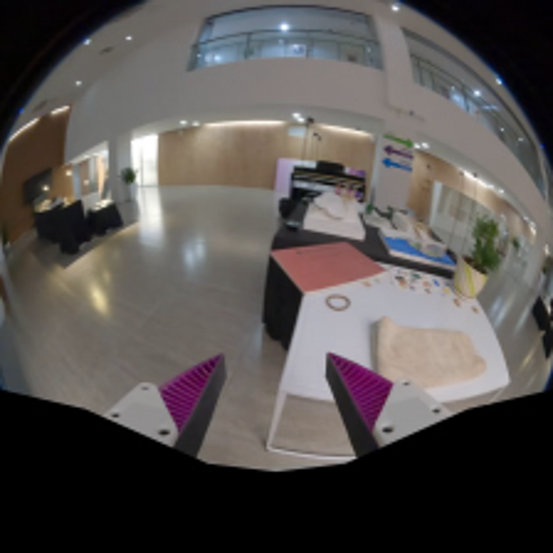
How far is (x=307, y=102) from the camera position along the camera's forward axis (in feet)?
8.856

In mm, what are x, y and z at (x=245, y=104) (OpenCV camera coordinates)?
(-561, -3070, 2934)

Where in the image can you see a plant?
(482, 250)

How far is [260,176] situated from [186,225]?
3219 mm

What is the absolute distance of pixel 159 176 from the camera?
600.3 centimetres

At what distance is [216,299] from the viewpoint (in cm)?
185.8

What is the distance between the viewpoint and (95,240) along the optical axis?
2.664 m

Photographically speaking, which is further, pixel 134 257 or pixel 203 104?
pixel 203 104

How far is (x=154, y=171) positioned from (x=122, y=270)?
17.995ft

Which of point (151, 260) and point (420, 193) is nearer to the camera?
point (151, 260)

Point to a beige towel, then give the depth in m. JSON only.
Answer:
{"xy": [435, 359], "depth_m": 0.404}

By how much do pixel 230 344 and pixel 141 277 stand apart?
52.12 inches

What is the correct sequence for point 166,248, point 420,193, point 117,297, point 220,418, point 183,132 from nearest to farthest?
point 220,418 → point 117,297 → point 166,248 → point 420,193 → point 183,132

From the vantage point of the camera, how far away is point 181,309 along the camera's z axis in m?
1.698

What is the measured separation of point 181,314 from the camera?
165.0 cm

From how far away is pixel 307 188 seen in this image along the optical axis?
11.830 feet

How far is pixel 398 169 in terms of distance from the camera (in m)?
2.924

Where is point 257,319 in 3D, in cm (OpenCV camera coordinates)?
(-15.2, 35.5, 172.0)

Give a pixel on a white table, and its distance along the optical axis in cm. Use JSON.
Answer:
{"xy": [332, 329], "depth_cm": 51.9}

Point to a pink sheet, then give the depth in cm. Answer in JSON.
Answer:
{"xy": [322, 265], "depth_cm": 77.4}

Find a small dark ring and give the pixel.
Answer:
(339, 302)

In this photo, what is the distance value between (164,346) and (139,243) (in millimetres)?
2023
